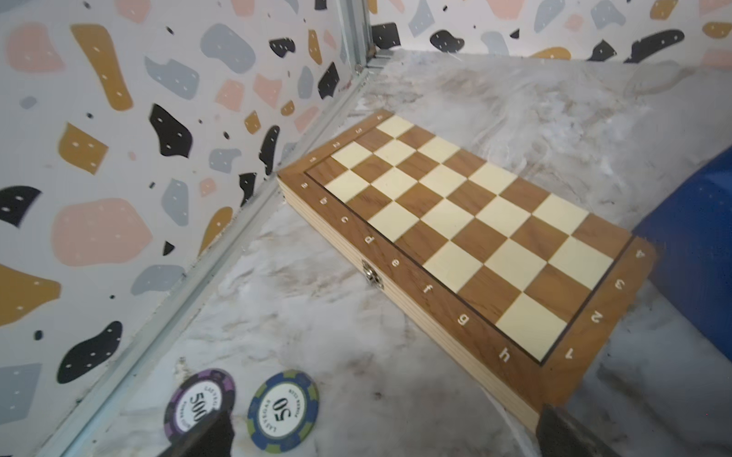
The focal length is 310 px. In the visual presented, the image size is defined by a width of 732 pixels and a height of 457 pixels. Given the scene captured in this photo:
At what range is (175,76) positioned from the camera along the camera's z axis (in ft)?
0.926

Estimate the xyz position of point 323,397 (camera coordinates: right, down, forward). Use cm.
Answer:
(-2.4, 9.0, 17.2)

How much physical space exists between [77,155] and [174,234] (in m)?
0.093

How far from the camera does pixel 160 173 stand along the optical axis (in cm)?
28.5

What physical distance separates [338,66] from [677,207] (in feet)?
1.467

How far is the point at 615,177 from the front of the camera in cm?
24.1

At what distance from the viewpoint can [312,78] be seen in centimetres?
43.9

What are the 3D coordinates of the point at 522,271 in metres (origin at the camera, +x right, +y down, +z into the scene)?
(0.089, 0.023, 0.168)

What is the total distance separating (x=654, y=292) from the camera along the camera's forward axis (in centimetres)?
17.7

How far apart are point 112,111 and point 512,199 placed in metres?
0.295

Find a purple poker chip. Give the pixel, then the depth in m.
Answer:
(199,403), 0.182 m

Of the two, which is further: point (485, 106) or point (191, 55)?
point (485, 106)

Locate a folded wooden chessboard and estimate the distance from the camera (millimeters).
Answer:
[466,234], 190 millimeters

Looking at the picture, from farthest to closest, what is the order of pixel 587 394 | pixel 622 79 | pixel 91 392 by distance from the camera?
pixel 622 79, pixel 91 392, pixel 587 394

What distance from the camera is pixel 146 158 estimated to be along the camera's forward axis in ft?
0.894

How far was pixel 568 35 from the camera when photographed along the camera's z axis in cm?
38.4

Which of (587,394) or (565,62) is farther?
(565,62)

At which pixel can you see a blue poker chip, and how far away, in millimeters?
(283, 410), 171 millimeters

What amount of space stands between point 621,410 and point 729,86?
1.158 ft

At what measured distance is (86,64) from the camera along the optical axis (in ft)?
0.754
